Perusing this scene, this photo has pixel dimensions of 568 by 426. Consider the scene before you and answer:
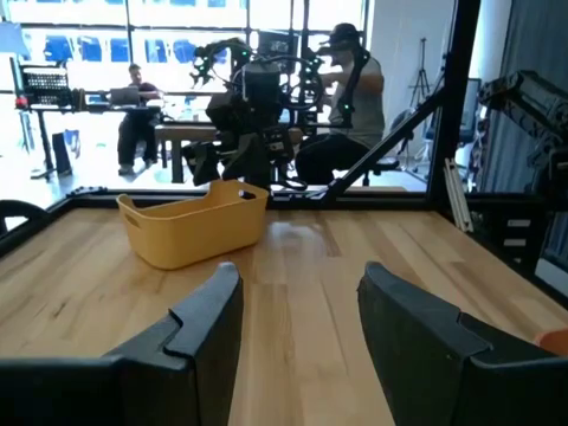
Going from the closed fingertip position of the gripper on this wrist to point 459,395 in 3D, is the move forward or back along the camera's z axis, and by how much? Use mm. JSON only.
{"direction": "back", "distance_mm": 49}

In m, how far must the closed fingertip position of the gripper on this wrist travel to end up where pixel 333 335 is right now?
0.256

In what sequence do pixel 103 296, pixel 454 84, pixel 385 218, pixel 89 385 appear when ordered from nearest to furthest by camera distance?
1. pixel 89 385
2. pixel 103 296
3. pixel 385 218
4. pixel 454 84

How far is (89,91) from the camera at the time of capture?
3.295 metres

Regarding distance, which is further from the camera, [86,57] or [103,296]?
[86,57]

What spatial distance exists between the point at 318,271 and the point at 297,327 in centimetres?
12.5

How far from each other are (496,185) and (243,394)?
3.217 m

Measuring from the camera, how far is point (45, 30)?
10.425 ft

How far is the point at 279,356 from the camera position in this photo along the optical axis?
1.045ft

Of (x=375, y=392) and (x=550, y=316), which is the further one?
(x=550, y=316)

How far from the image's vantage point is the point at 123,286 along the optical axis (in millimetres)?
469

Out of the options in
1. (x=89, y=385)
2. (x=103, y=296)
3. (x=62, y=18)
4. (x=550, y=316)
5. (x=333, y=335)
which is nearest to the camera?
(x=89, y=385)

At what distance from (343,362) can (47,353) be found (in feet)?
0.915

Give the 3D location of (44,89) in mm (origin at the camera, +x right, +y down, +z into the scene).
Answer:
(-2069, -1067, 3181)

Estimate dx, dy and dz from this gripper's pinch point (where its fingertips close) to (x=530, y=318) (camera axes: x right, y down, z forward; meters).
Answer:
(0.244, 0.087, 0.286)

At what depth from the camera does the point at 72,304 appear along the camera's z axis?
0.431 m

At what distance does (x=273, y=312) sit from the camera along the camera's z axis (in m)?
0.383

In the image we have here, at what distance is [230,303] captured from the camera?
0.081 metres

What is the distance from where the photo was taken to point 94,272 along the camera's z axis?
50.6 cm

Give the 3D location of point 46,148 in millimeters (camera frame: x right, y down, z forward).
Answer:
(-2128, -578, 3306)

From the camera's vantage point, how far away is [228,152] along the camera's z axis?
54.7 centimetres

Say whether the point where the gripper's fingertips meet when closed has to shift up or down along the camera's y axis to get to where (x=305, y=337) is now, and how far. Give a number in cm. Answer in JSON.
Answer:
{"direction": "down", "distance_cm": 9.2}

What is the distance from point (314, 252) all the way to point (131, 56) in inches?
134.20

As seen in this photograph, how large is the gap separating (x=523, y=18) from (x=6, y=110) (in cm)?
420.1

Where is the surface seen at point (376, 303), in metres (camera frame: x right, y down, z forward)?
(0.022, 0.021, 0.090)

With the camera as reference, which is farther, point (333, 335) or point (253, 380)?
point (333, 335)

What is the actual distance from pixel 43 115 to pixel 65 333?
3609 millimetres
